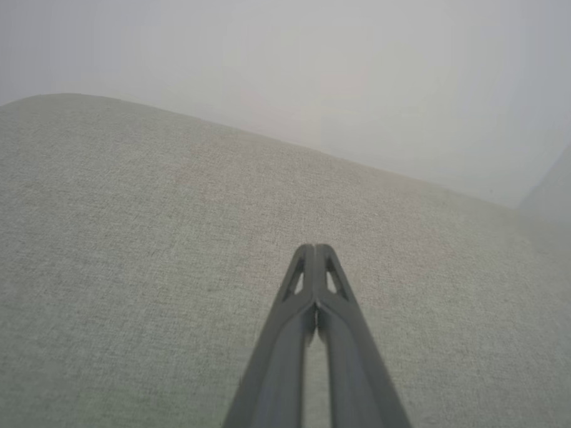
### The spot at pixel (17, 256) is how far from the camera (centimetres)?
Close to 20.7 cm.

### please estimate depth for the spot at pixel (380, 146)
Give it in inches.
Maybe 26.1 in.

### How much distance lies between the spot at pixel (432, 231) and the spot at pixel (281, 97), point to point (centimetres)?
It comes to 42.2 cm.

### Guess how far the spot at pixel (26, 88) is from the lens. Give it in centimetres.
About 63.7 cm from the camera.

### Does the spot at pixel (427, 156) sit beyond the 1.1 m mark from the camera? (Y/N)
N.

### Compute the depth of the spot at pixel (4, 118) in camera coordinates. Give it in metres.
About 0.350 m from the camera.

